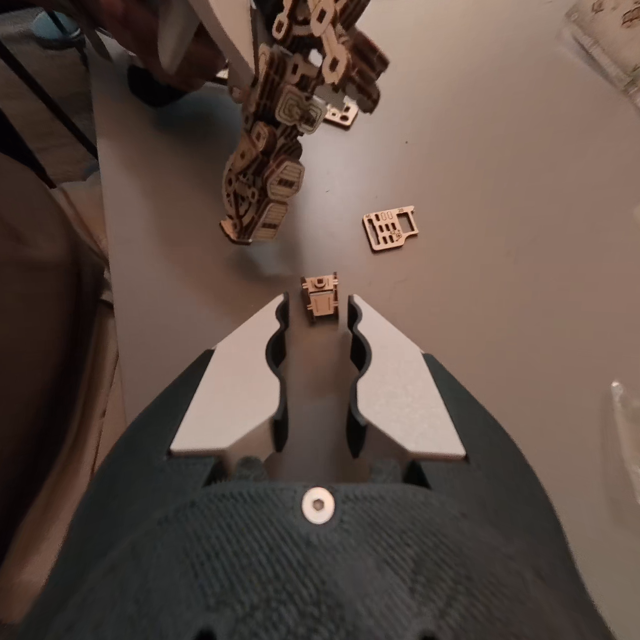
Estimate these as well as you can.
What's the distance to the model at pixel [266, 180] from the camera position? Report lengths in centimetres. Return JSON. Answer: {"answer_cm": 11.8}
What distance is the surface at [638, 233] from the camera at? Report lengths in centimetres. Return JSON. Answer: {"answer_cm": 19.1}
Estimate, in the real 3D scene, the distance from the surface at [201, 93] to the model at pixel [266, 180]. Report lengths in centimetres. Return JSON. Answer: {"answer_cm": 17.4}
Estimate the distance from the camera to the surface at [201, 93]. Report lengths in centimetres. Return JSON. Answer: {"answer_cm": 21.8}
